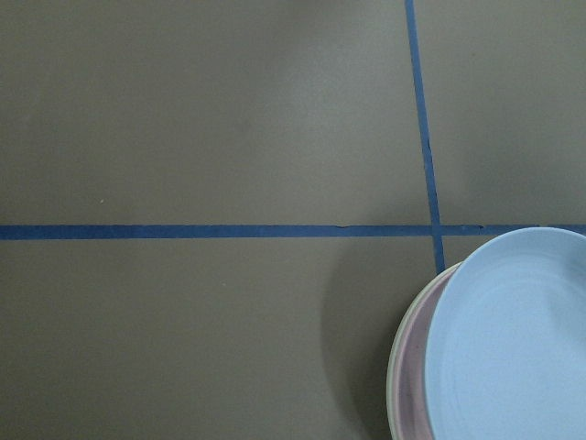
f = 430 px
<question>From this vantage point, how far off is the point at (485, 324) (m)?</question>
<answer>Its depth is about 0.326 m.</answer>
<question>Give the depth of the point at (305, 324) relative to the camera. Report lengths in m.</question>
<answer>Estimated at 0.336 m.</answer>
<question>depth of the point at (28, 119)
Report lengths in m.</question>
<answer>It's 0.296 m away.</answer>
